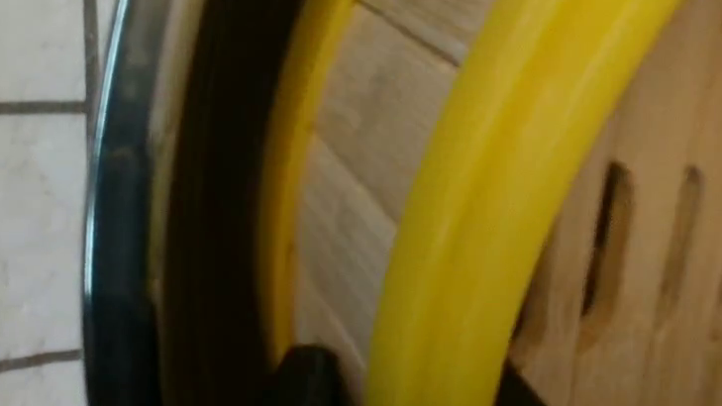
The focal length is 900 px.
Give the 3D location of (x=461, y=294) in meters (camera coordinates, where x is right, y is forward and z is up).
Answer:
(0.008, 0.074, -0.008)

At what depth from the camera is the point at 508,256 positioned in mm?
72

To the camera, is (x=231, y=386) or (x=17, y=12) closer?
(x=231, y=386)

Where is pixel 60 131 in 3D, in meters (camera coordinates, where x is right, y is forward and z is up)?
(-0.056, 0.169, 0.014)

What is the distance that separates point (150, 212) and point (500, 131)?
5.3cm

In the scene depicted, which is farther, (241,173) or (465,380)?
(241,173)

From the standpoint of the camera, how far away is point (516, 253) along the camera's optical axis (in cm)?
7.2

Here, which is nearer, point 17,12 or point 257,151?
point 257,151

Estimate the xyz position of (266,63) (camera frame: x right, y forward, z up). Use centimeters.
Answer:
(-1.2, 11.1, 1.7)

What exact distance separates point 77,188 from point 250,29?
0.08 meters

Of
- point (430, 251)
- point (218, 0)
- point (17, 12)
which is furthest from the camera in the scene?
point (17, 12)

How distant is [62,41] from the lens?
16.6cm

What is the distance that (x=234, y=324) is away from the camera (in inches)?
4.57

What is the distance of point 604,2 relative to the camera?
0.213 ft

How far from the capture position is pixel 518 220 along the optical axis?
0.233 ft

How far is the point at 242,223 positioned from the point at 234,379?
20mm

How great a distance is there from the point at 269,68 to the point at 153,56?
0.01m

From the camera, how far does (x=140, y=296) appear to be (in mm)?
109

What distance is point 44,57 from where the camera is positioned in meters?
0.17

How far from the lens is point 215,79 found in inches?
4.25

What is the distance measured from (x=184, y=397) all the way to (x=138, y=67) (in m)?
0.04

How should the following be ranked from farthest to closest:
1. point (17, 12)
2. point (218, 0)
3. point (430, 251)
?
1. point (17, 12)
2. point (218, 0)
3. point (430, 251)
